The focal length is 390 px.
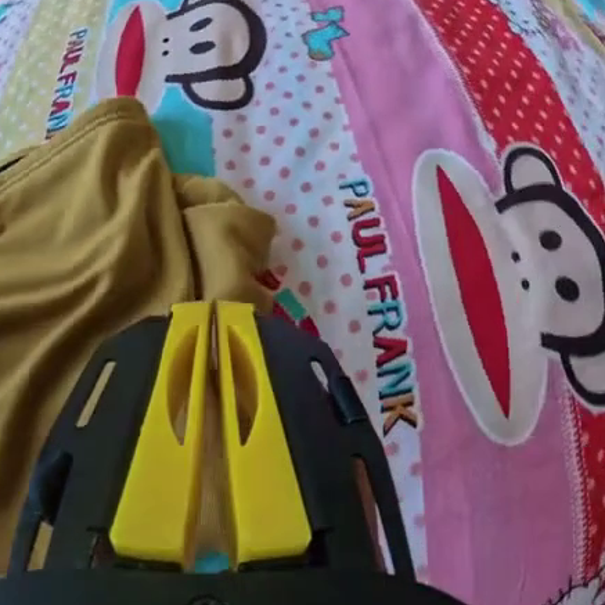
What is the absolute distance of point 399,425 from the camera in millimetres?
227

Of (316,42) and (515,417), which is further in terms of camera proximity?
(316,42)

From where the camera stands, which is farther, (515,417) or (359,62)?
(359,62)

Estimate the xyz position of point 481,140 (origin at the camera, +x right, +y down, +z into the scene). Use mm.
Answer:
(149, -128, 289)

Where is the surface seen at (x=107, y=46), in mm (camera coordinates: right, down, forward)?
(-184, -269, 312)

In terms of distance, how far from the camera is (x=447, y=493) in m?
0.21

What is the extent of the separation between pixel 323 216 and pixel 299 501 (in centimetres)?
22.5

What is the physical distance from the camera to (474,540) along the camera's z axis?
20.3 cm

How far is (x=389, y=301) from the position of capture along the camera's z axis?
9.88 inches

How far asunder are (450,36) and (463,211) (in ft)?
0.67

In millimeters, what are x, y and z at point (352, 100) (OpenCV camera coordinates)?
(47, -166, 301)

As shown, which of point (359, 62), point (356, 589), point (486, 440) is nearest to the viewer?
point (356, 589)

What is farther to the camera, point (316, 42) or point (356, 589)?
point (316, 42)

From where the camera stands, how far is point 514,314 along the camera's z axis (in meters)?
0.25

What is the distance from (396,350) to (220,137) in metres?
0.20

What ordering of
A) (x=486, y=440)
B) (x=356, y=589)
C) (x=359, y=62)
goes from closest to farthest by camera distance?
1. (x=356, y=589)
2. (x=486, y=440)
3. (x=359, y=62)

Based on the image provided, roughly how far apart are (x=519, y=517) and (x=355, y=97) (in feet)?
1.07

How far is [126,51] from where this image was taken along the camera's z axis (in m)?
0.31

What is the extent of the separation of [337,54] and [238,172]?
15.7cm

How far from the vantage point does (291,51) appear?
316mm

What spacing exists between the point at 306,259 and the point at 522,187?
18.3 cm

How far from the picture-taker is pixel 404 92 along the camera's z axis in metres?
0.30

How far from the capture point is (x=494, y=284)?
254 millimetres
